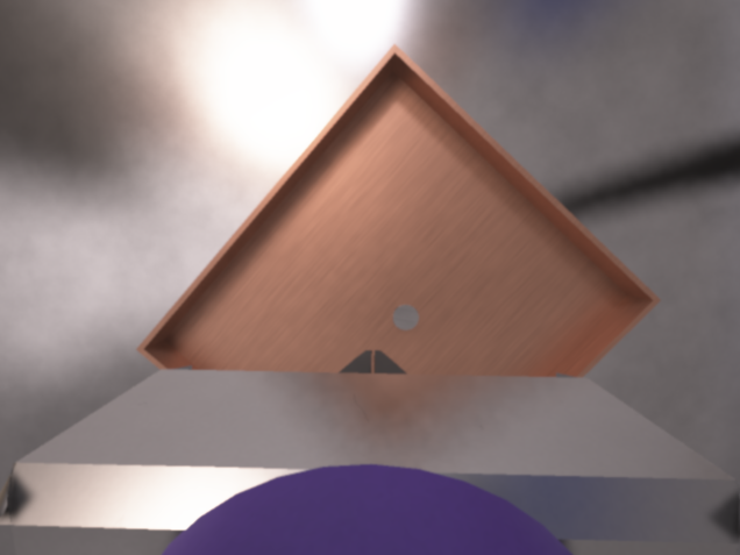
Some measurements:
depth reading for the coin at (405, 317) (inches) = 9.9
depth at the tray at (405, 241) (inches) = 9.8
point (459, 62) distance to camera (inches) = 9.4
